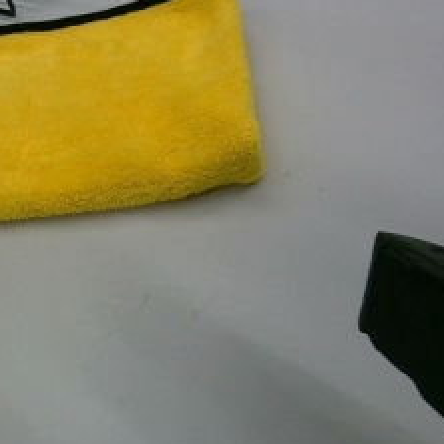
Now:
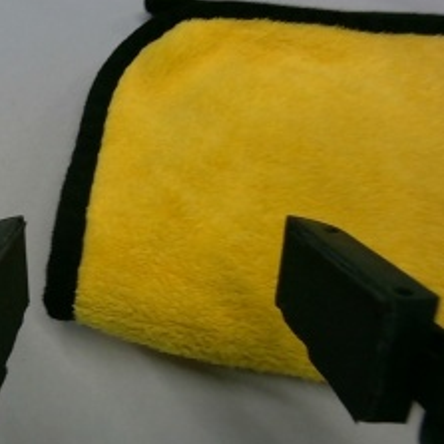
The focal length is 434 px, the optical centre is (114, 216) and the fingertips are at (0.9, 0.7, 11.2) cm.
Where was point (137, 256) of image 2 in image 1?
out of view
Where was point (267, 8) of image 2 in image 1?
out of view
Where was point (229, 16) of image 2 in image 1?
out of view
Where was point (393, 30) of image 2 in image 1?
[60, 26]
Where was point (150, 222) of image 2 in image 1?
out of view
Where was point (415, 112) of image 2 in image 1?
[59, 68]
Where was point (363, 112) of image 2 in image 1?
[30, 75]
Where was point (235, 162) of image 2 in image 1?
out of view
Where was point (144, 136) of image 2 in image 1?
out of view
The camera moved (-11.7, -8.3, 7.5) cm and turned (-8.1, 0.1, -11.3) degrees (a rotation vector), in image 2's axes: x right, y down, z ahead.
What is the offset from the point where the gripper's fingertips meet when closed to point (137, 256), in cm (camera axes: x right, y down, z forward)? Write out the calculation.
Match in image 1: out of view, so can't triangulate
Depth: about 12.9 cm
Right of the camera = (x - centre x) * depth / focal length = (137 - 114) * 12.9 / 434 = 0.7 cm
Down from the camera = (y - centre y) * depth / focal length = (256 - 216) * 12.9 / 434 = 1.2 cm
From the fingertips = (right, down, depth) - fingertips = (0.7, 1.2, 12.9) - (0.9, 0.7, 11.2) = (-0.2, 0.5, 1.7) cm
Between the fingers? maybe
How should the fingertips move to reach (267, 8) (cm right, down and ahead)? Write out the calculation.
Match in image 1: out of view, so can't triangulate
Depth: about 18.7 cm
Right of the camera = (x - centre x) * depth / focal length = (267 - 114) * 18.7 / 434 = 6.6 cm
Down from the camera = (y - centre y) * depth / focal length = (8 - 216) * 18.7 / 434 = -9.0 cm
From the fingertips = (right, down, depth) - fingertips = (6.6, -9.0, 18.7) - (0.9, 0.7, 11.2) = (5.7, -9.7, 7.5) cm
Between the fingers? no
